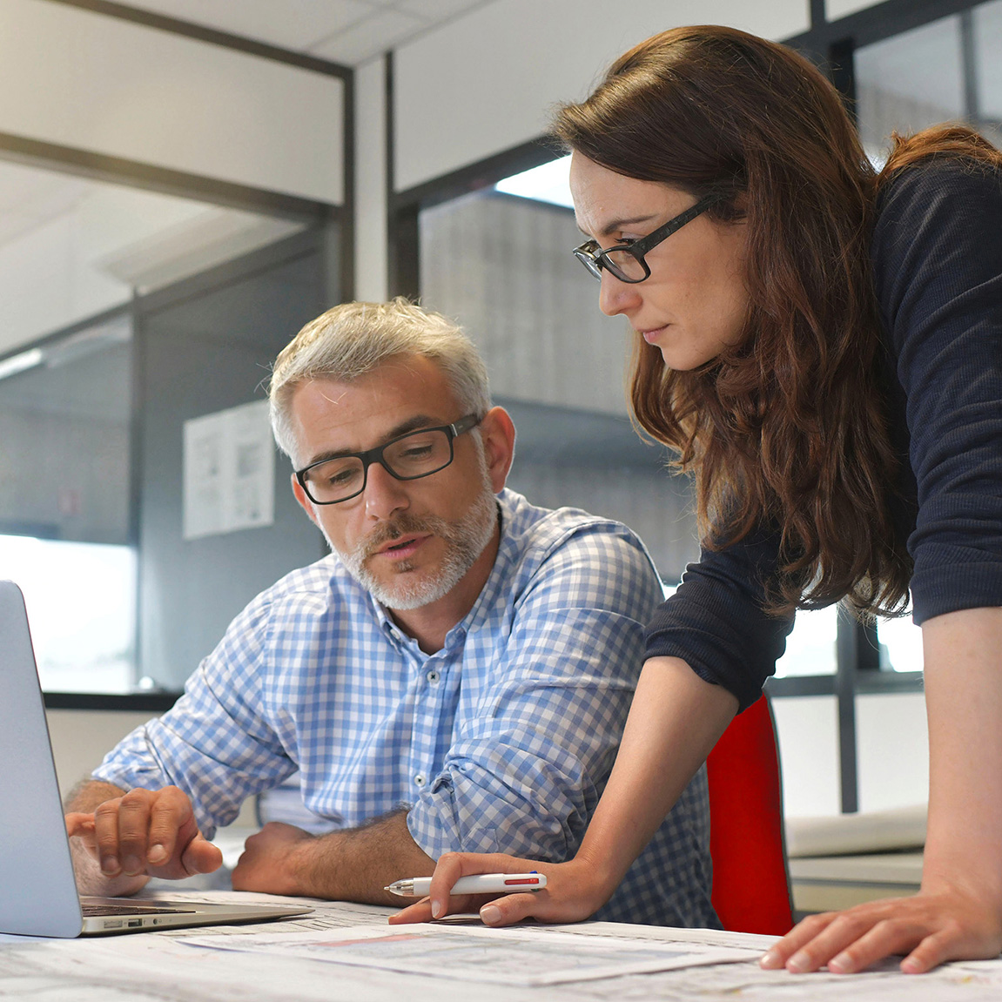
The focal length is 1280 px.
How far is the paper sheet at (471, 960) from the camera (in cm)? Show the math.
Edges: (181, 939), (753, 960)
Real size: about 37.1 cm
Apparent size = sqrt((753 - 181)^2 + (960 - 939)^2) = 572 px
Depth = focal length * real size / apparent size = 1280 * 37.1 / 572 = 83.0 cm
